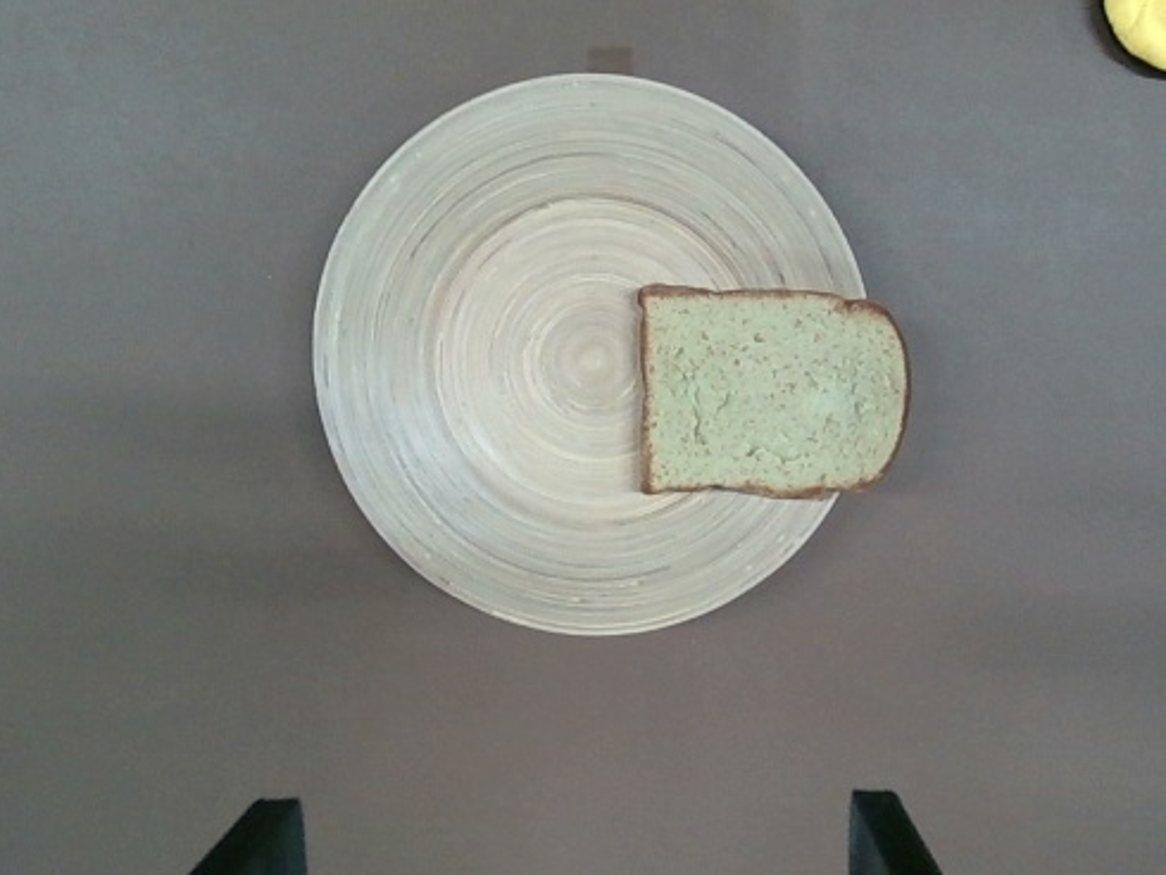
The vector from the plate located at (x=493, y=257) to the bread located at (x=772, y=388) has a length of 0.170 m.
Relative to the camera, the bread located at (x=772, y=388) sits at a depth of 0.493 m.
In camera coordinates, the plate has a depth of 0.512 m.
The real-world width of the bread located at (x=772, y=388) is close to 0.141 m.
